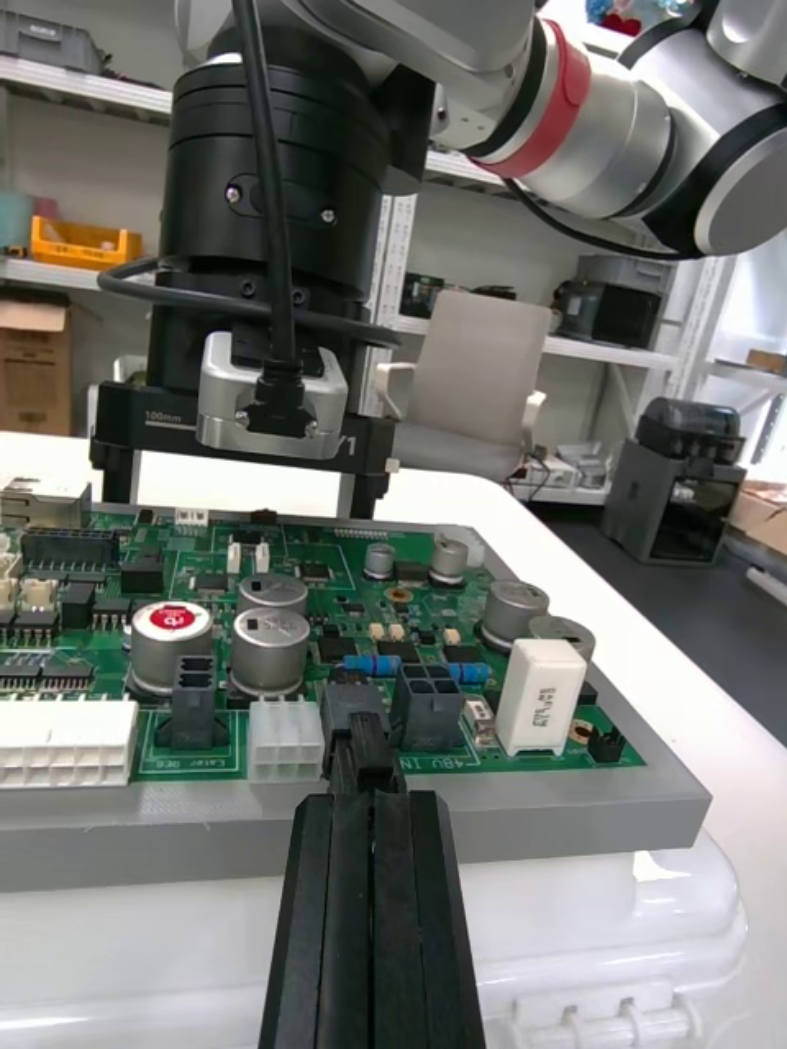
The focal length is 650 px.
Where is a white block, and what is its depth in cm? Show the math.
Location: (540, 695)
Endpoints: (525, 752), (553, 640)
Size in the image = √((553 - 525)² + (752 - 640)²) = 115 px
Real size ≈ 2.6 cm
Depth = focal length × real size / size in the image = 650 × 2.6 / 115 = 14.7 cm
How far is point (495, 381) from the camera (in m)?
2.280
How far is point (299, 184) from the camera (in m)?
0.222
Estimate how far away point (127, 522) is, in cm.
24.1
